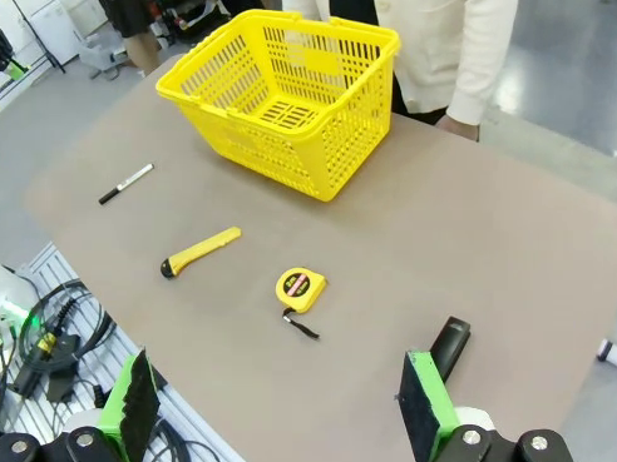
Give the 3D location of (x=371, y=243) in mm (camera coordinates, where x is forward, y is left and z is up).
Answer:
(663, -93, -18)

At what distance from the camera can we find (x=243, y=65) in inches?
33.05

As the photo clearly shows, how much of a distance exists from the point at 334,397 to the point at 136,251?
444mm

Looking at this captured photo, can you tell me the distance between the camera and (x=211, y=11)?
311.7 cm

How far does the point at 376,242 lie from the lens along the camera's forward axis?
660 mm

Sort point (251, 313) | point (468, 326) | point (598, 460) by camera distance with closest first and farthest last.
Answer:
1. point (468, 326)
2. point (251, 313)
3. point (598, 460)

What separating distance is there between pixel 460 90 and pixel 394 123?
13.4cm

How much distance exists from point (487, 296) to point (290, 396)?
0.940 ft

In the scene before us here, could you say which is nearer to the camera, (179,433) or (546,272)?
(546,272)

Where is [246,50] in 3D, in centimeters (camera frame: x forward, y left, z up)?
(82.8, 11.6, 34.9)

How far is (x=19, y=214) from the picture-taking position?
249.1cm

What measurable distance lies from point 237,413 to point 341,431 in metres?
0.139

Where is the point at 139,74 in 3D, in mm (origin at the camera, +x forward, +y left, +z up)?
(3092, 1243, 1169)

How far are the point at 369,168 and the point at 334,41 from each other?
0.221 metres

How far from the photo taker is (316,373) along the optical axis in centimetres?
56.7

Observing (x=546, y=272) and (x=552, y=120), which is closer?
(x=546, y=272)

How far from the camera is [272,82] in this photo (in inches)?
35.04

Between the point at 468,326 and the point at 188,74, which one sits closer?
the point at 468,326

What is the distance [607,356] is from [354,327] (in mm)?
1149

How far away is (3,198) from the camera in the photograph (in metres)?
2.673

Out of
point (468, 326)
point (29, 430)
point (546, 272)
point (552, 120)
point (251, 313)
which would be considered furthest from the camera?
point (552, 120)

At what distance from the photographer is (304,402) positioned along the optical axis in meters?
0.547

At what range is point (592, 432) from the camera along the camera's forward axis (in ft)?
3.661
